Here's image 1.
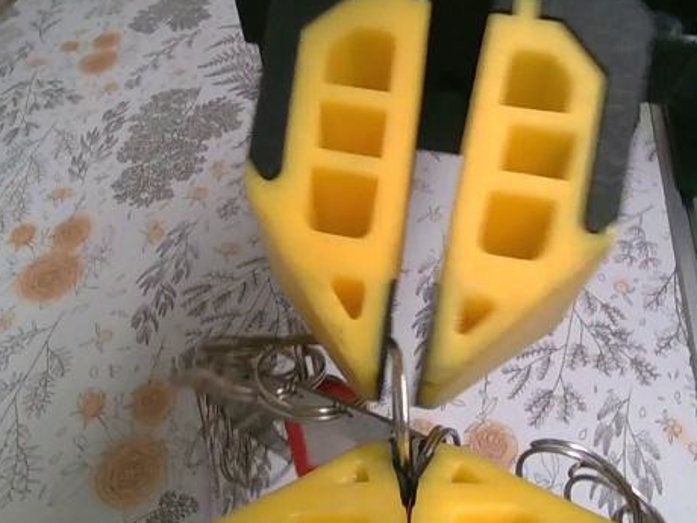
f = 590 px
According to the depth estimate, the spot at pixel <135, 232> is 45.5 cm from the camera.
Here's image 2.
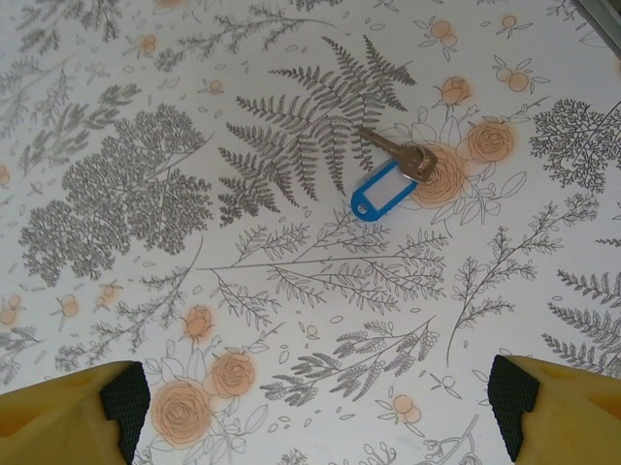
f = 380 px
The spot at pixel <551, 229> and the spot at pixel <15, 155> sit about 37.1 cm from each other.
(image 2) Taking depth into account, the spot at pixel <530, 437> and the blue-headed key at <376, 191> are 16.7 cm apart.
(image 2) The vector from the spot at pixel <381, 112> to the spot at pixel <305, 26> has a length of 8.4 cm.
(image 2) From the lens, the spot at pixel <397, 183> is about 23.2 cm away.
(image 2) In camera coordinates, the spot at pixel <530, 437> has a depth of 7.8 cm.
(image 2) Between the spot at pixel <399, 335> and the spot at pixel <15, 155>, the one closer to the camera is the spot at pixel <399, 335>.
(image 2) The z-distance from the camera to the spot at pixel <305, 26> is 26.1 cm.
